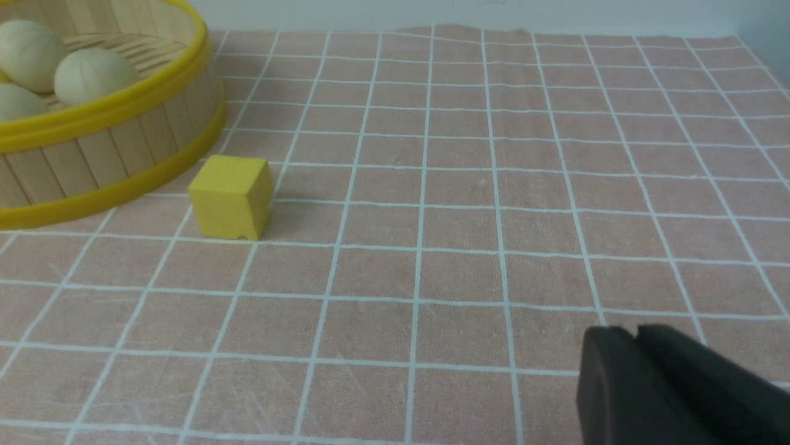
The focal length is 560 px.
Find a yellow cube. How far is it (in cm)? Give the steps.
Pixel: (231, 187)
Opposite edges: (189, 193), (269, 201)
Size in the image = sqrt((269 - 189)^2 + (201 - 193)^2) = 80 px
True size: about 4.7 cm
Depth = focal length * true size / size in the image = 560 * 4.7 / 80 = 32.9 cm
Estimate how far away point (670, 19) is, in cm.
55.5
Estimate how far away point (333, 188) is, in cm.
37.5
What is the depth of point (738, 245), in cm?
32.8
